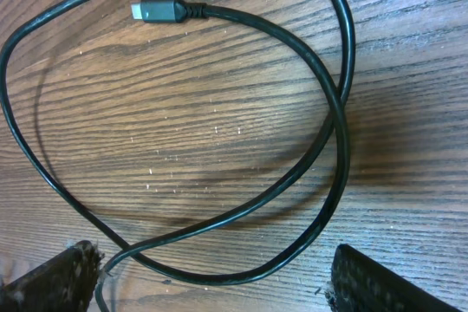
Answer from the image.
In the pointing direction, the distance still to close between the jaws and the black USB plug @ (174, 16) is 8 centimetres.
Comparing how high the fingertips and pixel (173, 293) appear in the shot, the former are higher.
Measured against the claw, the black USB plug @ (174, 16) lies left.
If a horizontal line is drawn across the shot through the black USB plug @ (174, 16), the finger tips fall below it.
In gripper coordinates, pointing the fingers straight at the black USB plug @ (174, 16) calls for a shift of 2 centimetres left and 8 centimetres up.
